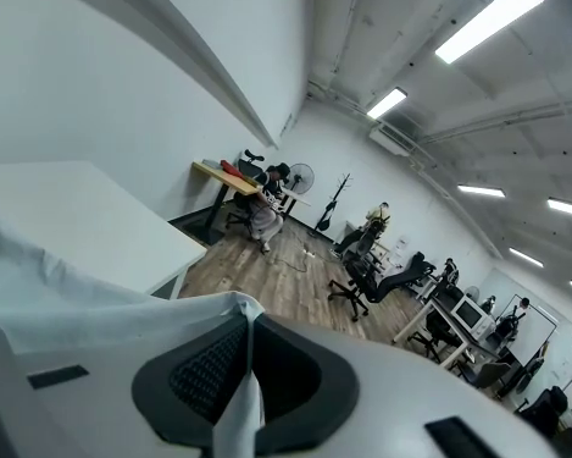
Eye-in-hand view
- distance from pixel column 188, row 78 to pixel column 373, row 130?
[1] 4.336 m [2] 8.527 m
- 1
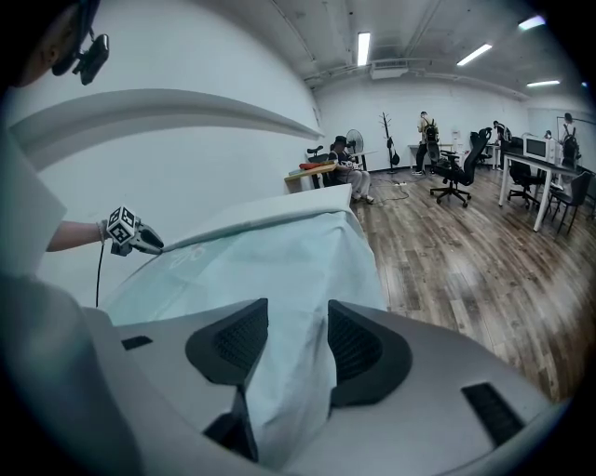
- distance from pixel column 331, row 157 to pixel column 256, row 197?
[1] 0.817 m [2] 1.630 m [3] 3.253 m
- 2
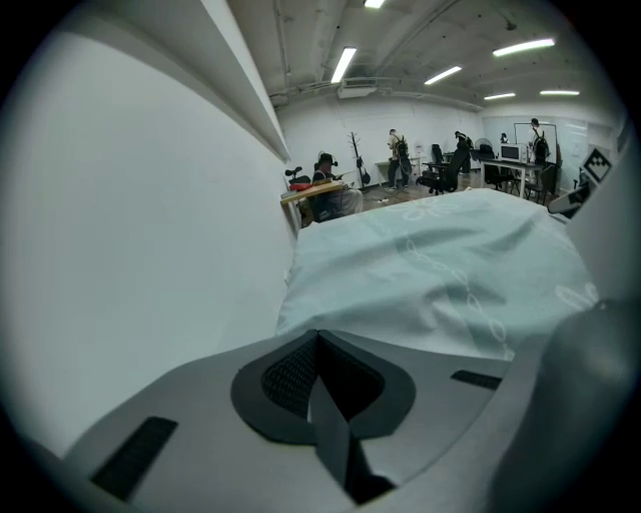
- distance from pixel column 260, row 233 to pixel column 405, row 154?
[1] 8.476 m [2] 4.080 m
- 2
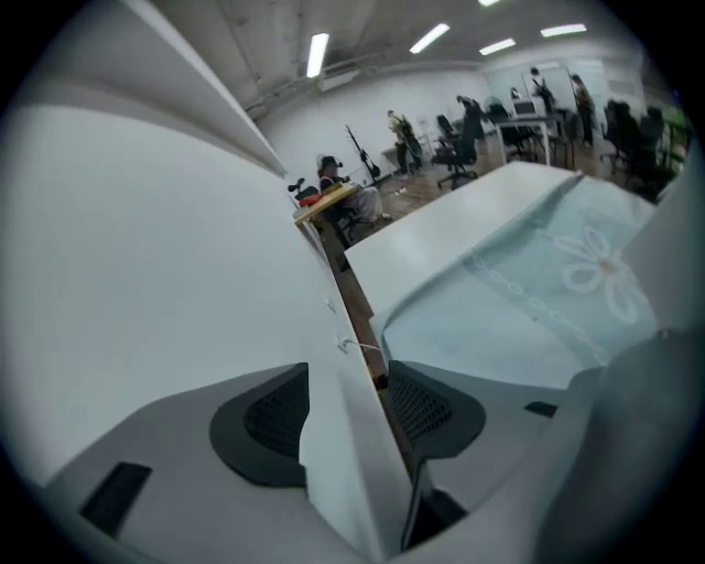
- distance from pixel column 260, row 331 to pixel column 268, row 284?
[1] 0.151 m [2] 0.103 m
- 1
